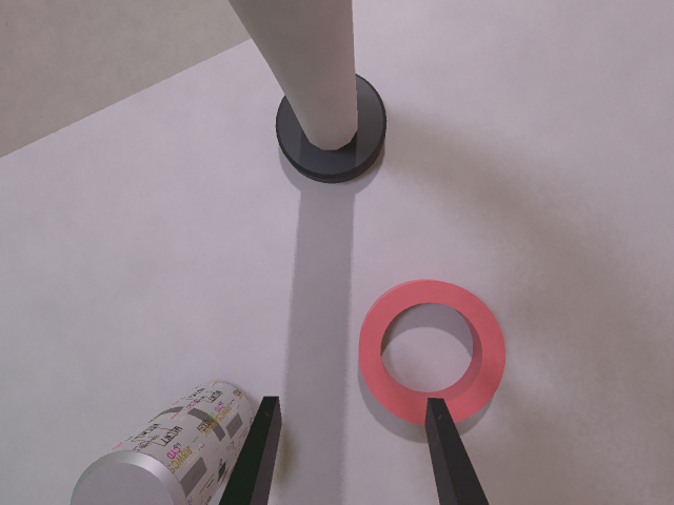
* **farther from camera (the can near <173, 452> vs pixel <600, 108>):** pixel <600, 108>
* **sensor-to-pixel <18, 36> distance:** 43 inches
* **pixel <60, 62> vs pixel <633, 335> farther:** pixel <60, 62>
